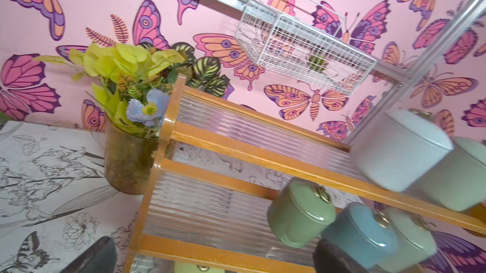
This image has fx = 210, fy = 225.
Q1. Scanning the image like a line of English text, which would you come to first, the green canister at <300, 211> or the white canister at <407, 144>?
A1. the green canister

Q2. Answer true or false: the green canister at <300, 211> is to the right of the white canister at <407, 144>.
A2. false

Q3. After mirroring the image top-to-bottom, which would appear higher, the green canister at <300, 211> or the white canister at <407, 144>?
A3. the green canister

